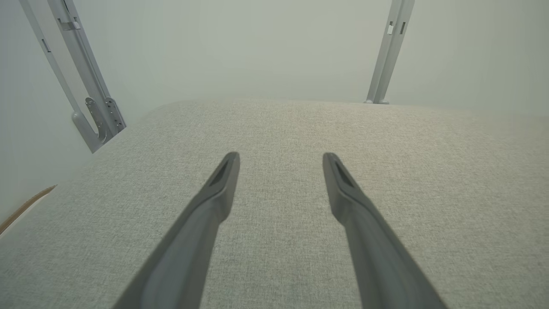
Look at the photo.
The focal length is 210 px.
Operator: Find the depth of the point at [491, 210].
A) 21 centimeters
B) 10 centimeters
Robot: A
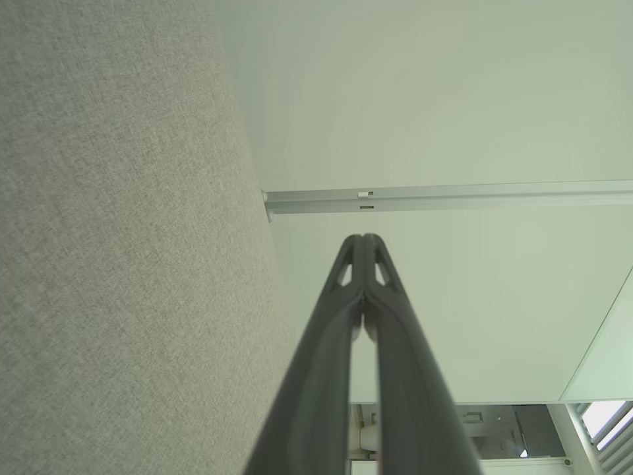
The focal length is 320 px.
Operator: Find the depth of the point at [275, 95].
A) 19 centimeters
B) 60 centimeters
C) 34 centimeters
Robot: B
